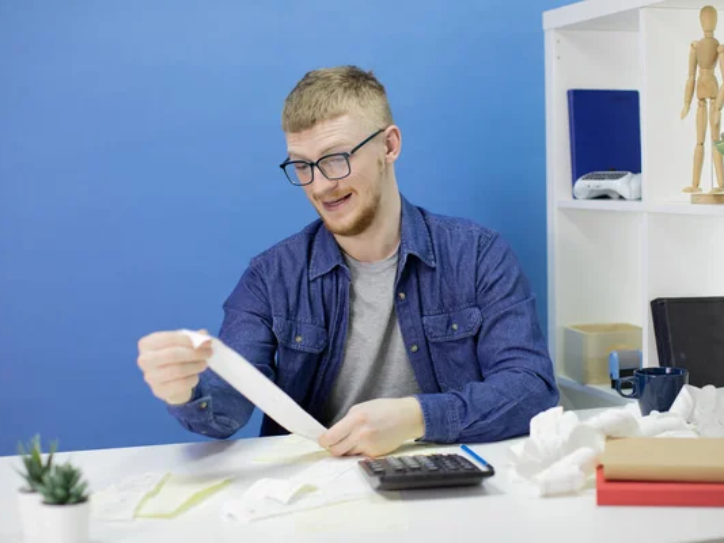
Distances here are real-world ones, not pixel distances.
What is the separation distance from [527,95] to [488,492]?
5.19 ft

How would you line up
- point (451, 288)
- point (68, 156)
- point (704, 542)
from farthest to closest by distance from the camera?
point (68, 156) > point (451, 288) > point (704, 542)

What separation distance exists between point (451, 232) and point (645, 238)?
1.53 feet

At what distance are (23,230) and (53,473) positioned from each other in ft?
4.34

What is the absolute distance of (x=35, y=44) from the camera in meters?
2.40

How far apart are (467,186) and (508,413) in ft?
3.69

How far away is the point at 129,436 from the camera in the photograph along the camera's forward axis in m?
2.59

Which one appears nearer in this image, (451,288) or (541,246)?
(451,288)

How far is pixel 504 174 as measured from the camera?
109 inches

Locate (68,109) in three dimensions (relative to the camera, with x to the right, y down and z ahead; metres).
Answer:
(-0.70, -0.39, 2.43)

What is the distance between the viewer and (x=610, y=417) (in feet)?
4.97

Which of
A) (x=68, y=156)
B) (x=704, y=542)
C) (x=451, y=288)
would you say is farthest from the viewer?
(x=68, y=156)

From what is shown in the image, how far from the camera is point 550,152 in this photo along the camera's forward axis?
2634 millimetres

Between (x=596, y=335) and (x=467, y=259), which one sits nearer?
(x=467, y=259)

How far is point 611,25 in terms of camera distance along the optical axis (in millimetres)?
2553

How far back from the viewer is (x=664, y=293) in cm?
228

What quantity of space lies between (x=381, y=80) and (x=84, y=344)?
1.00 m

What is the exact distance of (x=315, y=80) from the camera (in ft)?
6.70

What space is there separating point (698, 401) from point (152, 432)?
143 centimetres

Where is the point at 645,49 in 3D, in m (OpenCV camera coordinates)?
(0.62, -0.48, 2.22)

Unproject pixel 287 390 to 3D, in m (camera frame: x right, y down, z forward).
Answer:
(-0.15, 0.24, 2.05)

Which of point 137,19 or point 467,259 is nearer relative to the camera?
point 467,259

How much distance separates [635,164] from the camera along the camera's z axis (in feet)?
8.69
